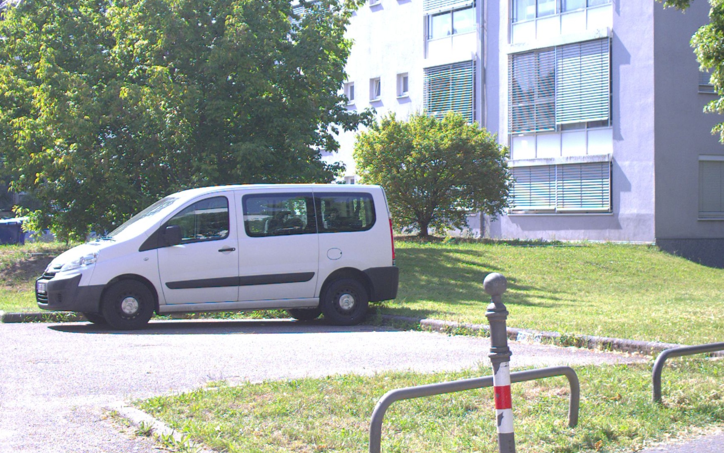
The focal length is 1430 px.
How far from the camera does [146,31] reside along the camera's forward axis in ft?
87.9

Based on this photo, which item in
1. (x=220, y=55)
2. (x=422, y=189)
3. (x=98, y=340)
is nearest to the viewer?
(x=98, y=340)

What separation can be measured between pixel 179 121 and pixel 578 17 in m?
14.0

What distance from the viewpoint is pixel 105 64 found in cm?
2684

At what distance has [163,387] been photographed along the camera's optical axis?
11.4 m

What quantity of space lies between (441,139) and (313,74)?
831 cm

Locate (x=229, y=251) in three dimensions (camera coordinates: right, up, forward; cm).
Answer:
(-174, -33, 1877)

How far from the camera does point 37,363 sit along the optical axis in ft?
44.6

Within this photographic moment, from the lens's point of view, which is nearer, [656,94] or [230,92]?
[230,92]

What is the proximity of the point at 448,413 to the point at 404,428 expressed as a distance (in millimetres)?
826

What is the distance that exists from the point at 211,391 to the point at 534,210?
28560mm

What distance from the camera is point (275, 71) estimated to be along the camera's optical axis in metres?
29.1

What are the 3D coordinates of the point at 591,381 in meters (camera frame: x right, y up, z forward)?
(1.72, -1.15, 10.69)

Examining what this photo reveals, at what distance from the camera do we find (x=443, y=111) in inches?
1688

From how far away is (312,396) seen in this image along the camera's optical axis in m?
9.88

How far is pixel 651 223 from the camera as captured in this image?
34.4m

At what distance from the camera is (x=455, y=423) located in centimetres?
921

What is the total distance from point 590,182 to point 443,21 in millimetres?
8889

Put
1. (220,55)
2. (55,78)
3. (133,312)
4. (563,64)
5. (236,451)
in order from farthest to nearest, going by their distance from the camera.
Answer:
1. (563,64)
2. (55,78)
3. (220,55)
4. (133,312)
5. (236,451)

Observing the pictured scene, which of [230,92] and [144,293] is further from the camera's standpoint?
[230,92]

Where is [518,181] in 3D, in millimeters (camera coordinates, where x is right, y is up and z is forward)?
(3805, 1072, 34672)

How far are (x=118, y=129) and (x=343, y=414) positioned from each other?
810 inches

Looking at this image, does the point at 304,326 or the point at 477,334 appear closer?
the point at 477,334
